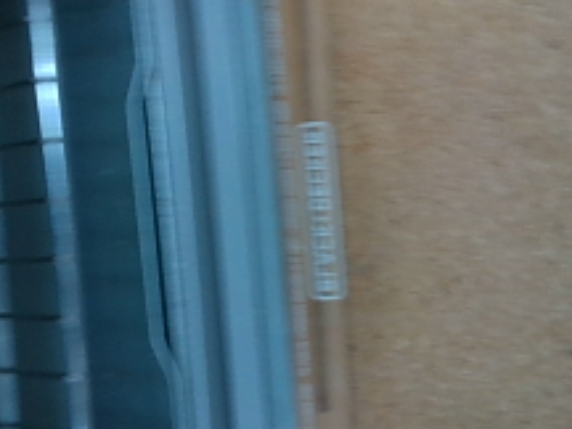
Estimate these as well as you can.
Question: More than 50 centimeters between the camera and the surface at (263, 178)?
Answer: Nope

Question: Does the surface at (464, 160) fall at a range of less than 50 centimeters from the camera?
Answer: Yep

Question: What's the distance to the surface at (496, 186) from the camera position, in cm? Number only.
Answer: 30.1

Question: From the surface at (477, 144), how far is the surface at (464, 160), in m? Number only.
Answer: 0.008

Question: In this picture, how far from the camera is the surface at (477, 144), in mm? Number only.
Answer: 305

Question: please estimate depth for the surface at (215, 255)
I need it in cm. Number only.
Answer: 28.5

